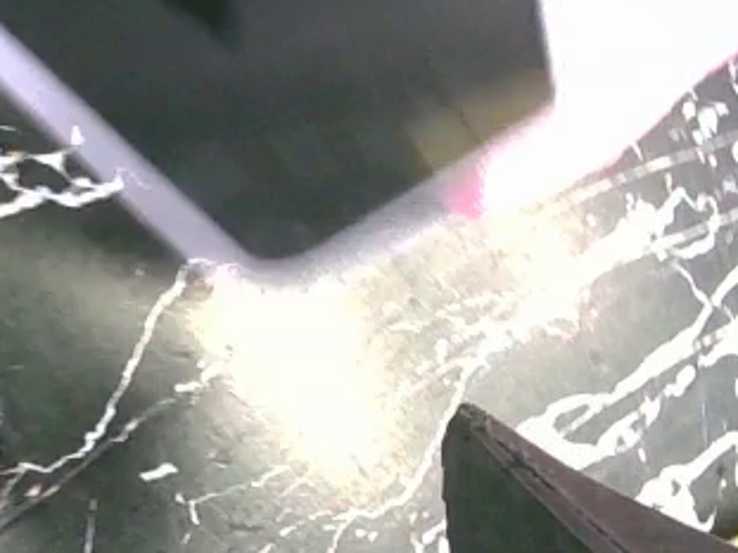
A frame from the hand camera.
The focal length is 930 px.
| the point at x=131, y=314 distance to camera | 9.1 inches |
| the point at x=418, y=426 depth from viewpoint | 10.1 inches |
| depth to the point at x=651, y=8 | 9.4 inches |
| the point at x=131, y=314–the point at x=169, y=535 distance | 2.3 inches |
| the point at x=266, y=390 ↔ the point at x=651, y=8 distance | 5.2 inches |
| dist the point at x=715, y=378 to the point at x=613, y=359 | 1.4 inches |
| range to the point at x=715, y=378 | 11.4 inches |
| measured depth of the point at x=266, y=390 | 9.6 inches |
